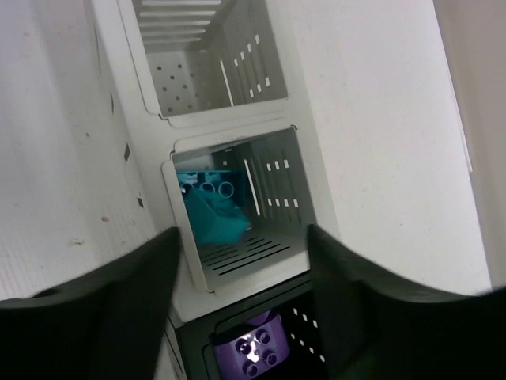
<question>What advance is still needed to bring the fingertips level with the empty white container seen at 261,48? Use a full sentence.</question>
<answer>The axial distance from the jaws to the empty white container seen at 261,48 is 11 cm.</answer>
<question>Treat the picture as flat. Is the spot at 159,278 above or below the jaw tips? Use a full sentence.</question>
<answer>The spot at 159,278 appears below the jaw tips in the picture.</answer>
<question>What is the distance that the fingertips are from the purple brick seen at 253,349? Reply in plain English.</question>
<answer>Straight-line range from the fingertips to the purple brick seen at 253,349: 12 cm.</answer>
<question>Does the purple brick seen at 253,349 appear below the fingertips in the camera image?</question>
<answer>Yes.</answer>
